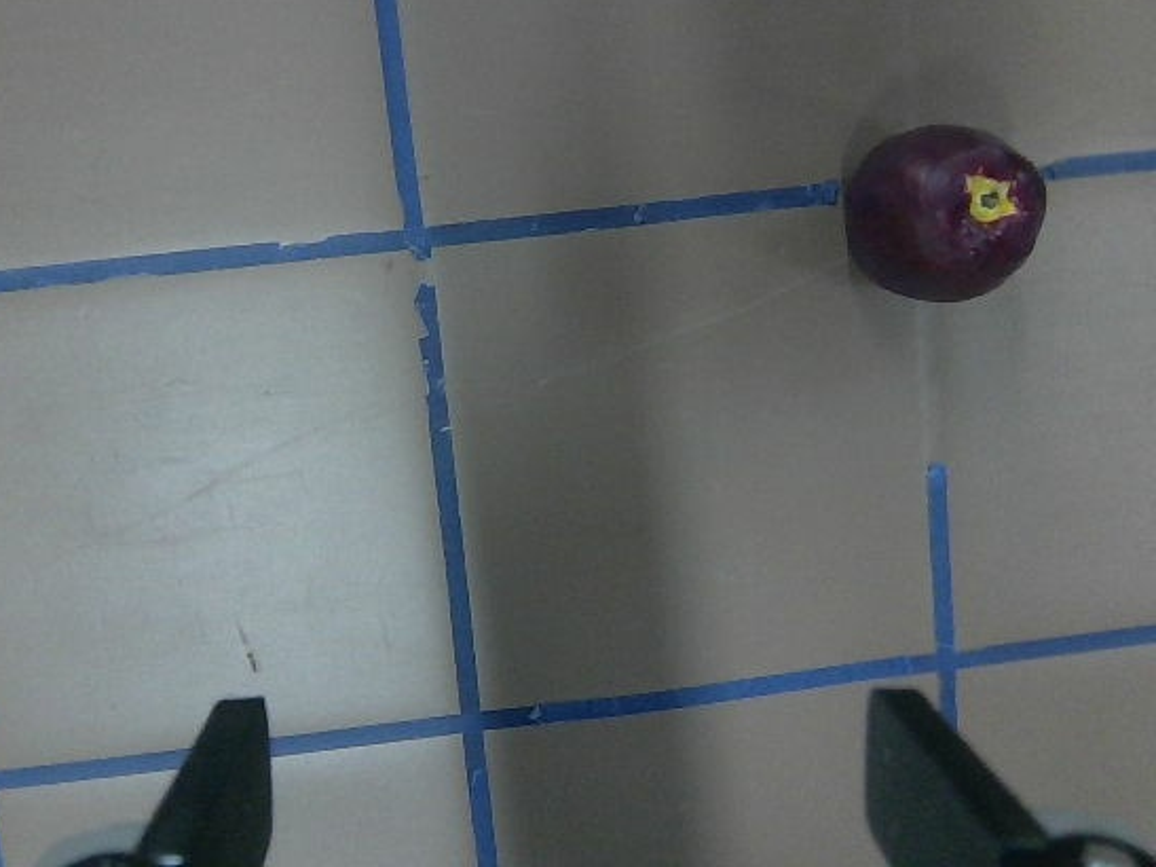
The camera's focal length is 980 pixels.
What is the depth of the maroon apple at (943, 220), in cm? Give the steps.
Real size ≈ 7.3 cm
Opposite edges: (943, 125), (943, 301)
Size in pixels = 301 - 125 = 176 px
Depth = focal length * real size / size in pixels = 980 * 7.3 / 176 = 40.6 cm
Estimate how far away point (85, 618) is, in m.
0.464
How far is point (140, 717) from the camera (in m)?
0.471
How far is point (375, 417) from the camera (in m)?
0.460
